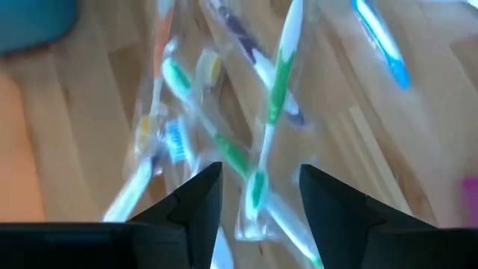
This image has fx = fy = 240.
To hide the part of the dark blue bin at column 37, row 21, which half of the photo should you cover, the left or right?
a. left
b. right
a
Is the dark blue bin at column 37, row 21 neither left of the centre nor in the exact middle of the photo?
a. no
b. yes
a
